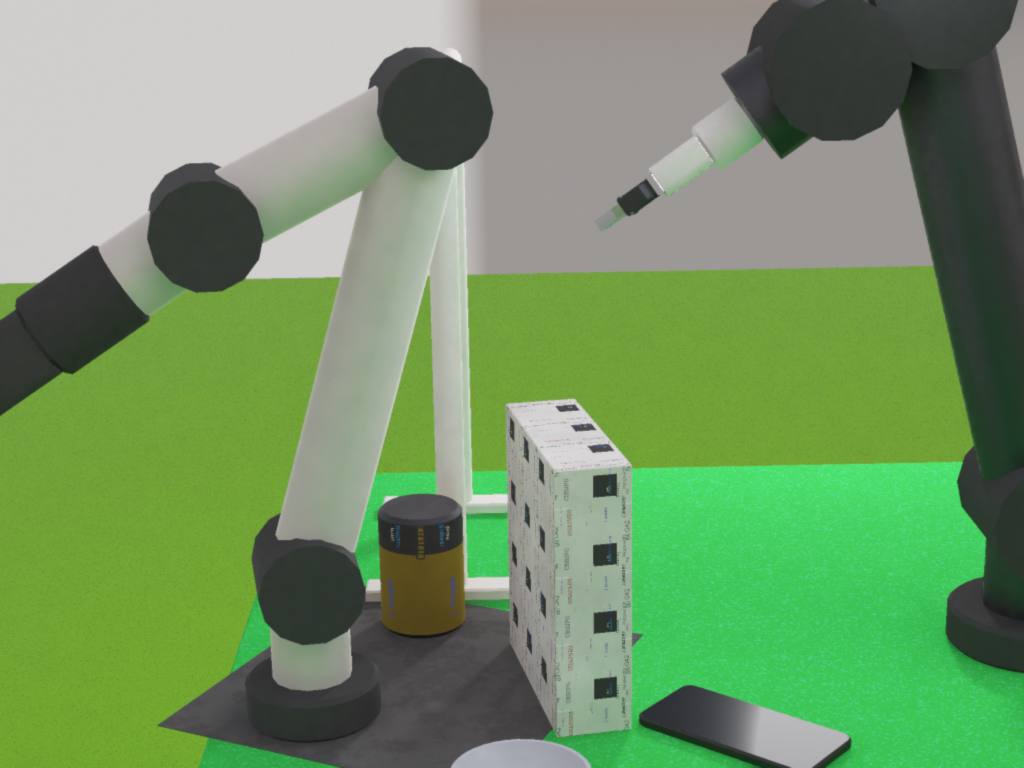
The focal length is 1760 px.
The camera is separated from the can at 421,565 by 1.51 m.
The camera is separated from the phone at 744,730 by 1.34 m.
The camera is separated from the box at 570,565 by 1.31 m.
